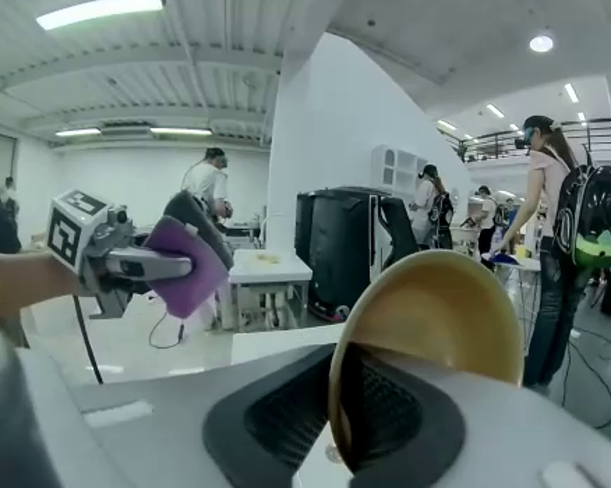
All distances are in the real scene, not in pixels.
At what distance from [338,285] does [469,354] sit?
4.892ft

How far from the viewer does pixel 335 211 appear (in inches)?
60.55

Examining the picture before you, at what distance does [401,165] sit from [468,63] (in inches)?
200.12

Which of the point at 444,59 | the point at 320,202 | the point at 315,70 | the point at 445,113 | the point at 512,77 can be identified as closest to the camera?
the point at 320,202

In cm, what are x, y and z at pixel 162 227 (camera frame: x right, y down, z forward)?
(-16.4, -1.8, 22.6)

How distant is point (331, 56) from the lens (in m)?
2.40

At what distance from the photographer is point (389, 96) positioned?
2.73m

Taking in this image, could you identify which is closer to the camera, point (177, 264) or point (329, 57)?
point (177, 264)

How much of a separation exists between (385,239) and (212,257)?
1.53m

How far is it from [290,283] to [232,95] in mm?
3316

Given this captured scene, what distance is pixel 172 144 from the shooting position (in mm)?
4070

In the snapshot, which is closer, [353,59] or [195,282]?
[195,282]

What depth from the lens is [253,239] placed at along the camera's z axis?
2421mm

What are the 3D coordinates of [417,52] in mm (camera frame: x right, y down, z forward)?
(2862, -5343, 4052)

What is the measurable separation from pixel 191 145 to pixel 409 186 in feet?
14.58

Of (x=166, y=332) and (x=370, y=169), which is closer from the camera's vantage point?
(x=166, y=332)

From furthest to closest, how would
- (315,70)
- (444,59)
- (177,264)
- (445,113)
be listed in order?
(445,113) > (444,59) > (315,70) > (177,264)

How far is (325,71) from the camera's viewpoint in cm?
240.0

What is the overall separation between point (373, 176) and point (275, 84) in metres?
1.95

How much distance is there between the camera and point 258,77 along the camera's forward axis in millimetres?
2469

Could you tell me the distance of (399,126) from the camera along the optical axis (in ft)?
9.26

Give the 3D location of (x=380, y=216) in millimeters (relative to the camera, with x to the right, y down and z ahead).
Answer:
(576, -214, 1564)

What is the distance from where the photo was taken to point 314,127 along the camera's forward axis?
2.46 m
